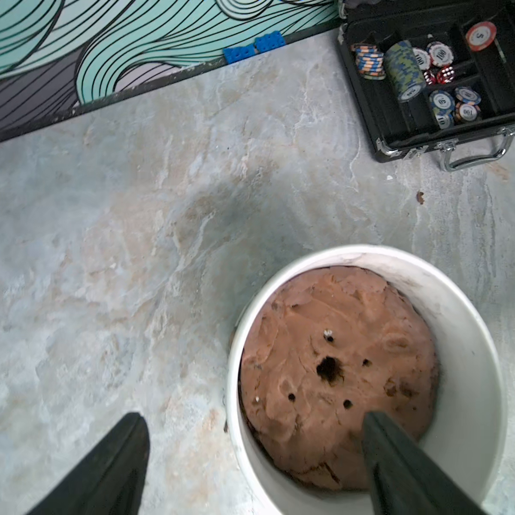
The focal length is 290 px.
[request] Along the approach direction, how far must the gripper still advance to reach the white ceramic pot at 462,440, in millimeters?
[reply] Looks like 83 mm.
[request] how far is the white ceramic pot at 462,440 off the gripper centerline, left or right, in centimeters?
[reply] Estimate: 16.6 cm right.
